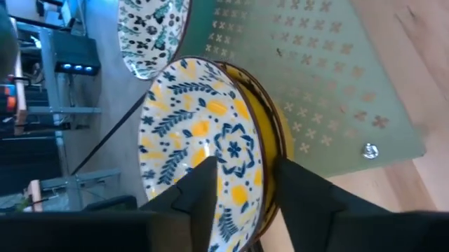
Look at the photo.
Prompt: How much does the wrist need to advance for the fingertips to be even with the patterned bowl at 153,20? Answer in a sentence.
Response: Moving straight along its axis, the tool tip reaches the level of the patterned bowl at 153,20 after 165 millimetres.

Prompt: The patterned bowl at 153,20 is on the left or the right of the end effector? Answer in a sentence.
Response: Measured against the claw, the patterned bowl at 153,20 lies left.

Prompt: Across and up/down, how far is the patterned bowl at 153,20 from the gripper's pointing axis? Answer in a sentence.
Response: It's 87 millimetres to the left and 81 millimetres up in the gripper's frame.

